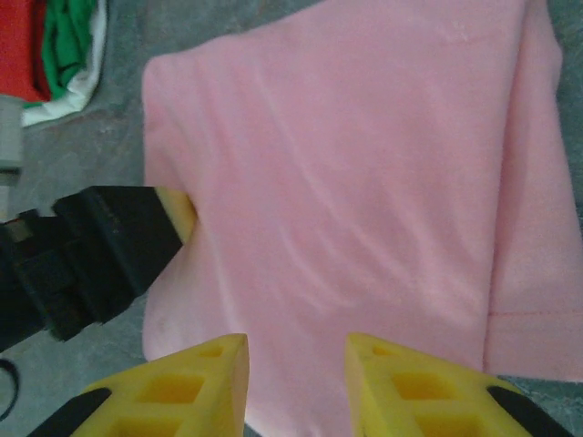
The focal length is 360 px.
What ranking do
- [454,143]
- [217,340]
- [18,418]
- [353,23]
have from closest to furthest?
[217,340], [454,143], [353,23], [18,418]

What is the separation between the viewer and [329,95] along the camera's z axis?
0.185 metres

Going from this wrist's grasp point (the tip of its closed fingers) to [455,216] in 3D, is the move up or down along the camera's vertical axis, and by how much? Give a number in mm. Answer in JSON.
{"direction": "up", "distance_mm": 35}

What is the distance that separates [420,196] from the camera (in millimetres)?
161

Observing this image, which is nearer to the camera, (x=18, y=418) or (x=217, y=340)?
(x=217, y=340)

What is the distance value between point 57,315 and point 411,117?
0.185 m

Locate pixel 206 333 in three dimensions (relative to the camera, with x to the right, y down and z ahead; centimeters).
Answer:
(-5.6, 7.4, 22.2)

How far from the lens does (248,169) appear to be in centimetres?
21.0

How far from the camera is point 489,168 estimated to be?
144 millimetres

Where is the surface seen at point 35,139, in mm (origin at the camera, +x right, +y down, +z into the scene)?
(-328, -96, 447)

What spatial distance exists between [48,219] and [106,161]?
182 mm

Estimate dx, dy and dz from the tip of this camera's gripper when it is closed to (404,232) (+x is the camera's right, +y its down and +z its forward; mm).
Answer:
(50, -27, 71)

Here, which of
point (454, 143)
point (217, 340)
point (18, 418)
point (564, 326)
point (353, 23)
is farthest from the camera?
point (18, 418)

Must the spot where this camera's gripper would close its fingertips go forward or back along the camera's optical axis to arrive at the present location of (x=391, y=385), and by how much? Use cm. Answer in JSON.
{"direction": "back", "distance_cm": 2.9}

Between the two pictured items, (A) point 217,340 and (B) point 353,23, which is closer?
(A) point 217,340

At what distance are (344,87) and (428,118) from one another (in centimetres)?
4.7

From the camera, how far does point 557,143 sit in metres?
0.131

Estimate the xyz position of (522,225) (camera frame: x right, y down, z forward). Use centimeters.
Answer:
(8.8, 0.4, 13.7)

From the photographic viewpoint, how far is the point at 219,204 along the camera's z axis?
0.218 meters

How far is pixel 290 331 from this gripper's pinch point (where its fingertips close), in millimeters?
103

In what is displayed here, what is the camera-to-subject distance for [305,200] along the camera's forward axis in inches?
7.53

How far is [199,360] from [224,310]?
0.143 meters

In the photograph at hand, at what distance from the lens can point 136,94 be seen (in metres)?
0.307

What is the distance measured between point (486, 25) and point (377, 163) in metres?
0.072

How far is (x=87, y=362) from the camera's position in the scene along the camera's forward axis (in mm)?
348

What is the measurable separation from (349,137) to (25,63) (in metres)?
0.326
